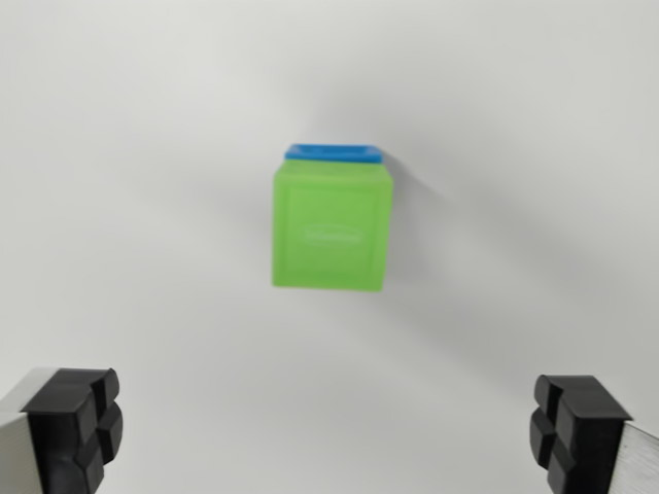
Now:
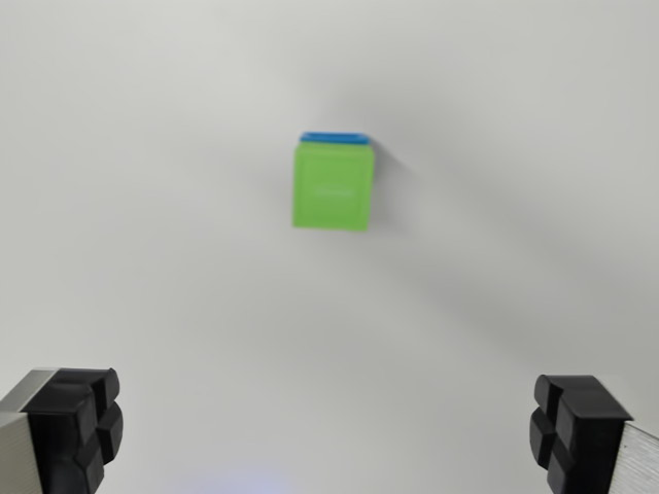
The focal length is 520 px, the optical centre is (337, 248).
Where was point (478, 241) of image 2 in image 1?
[527, 286]
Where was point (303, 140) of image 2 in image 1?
[289, 157]
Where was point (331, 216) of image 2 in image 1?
[329, 272]
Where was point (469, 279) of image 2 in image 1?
[514, 335]
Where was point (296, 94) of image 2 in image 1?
[280, 94]
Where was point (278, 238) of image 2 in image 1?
[261, 285]
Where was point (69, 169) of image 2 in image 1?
out of view
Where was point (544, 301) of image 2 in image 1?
[614, 361]
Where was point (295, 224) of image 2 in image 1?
[277, 283]
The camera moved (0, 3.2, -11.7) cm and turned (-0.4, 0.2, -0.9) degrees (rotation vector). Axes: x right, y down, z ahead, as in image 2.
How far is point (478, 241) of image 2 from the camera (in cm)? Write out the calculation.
Match in image 1: (527, 286)
Lens distortion: small
With the camera's turn undone = (527, 286) rotated by (0.4, -0.2, 0.9) degrees = (524, 285)
Parallax in x = 524 - 478 = 46 px
Pixels from centre = 524 - 337 = 187 px
Depth = (focal length * move right - pixels from centre * move ahead) / parallax = (520 * 0 - 187 * (-11.7)) / 46 = (0 - (-2187.9)) / 46 = 2187.9 / 46 = 47.6 cm
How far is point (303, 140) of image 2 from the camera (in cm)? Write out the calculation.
Match in image 1: (289, 157)
Lens distortion: small
With the camera's turn undone = (289, 157) rotated by (0.4, -0.2, 0.9) degrees = (289, 152)
Parallax in x = 289 - 303 = -14 px
Pixels from centre = 289 - 337 = -48 px
Depth = (focal length * move right - pixels from centre * move ahead) / parallax = (520 * 0 - (-48) * (-11.7)) / (-14) = (0 - 561.6) / (-14) = -561.6 / (-14) = 40.1 cm
